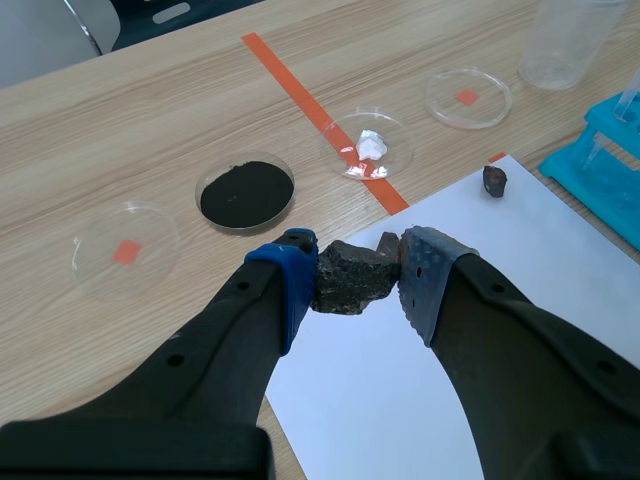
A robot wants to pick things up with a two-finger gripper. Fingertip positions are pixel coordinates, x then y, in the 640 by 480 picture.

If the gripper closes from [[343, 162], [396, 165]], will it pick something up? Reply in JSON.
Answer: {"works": false, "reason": "slips"}

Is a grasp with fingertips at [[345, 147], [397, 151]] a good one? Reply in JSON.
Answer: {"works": true}

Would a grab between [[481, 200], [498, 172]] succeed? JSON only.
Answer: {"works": true}

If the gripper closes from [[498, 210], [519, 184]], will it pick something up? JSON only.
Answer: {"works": false, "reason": "slips"}

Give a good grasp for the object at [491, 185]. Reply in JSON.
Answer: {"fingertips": [[481, 210], [507, 167]]}

